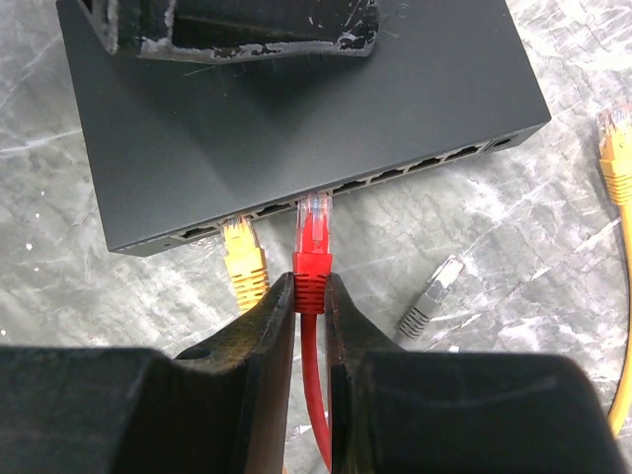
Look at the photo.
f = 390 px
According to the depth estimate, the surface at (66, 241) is 18.0 cm from the camera.
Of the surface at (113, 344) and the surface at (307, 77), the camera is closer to the surface at (307, 77).
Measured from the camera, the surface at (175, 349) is 18.7 cm away.
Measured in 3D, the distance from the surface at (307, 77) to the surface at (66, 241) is 13.5 cm.
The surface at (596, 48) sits 17.5 cm from the camera.
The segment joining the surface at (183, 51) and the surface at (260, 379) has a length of 6.7 cm.
